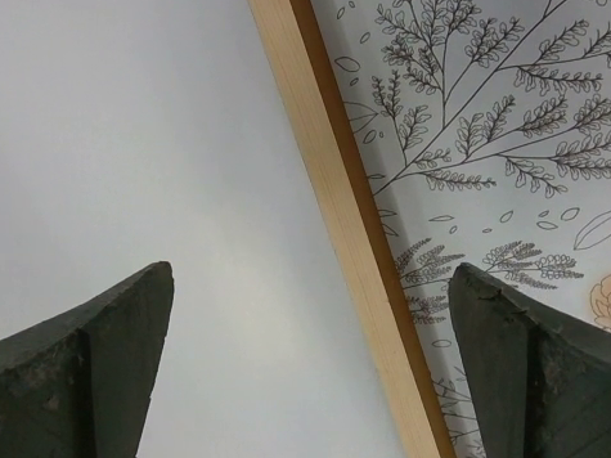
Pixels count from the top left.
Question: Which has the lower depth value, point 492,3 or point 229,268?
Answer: Should be point 492,3.

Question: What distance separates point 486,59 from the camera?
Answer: The camera is 17.0cm from point 486,59.

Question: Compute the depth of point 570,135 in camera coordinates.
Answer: Roughly 16.9cm.

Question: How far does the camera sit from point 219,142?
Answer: It's 21.9cm away.

